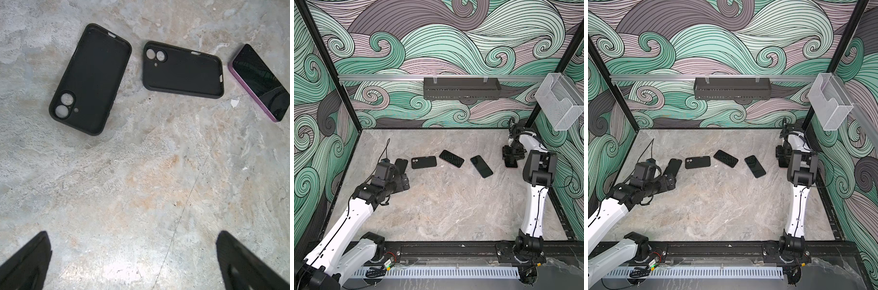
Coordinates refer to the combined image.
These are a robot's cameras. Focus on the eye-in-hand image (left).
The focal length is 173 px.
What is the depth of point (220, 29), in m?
0.336
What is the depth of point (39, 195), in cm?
21.4
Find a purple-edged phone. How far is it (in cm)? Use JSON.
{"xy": [260, 82], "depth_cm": 33.1}
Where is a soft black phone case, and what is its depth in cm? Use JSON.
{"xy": [90, 79], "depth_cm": 25.0}
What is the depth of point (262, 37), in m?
0.365
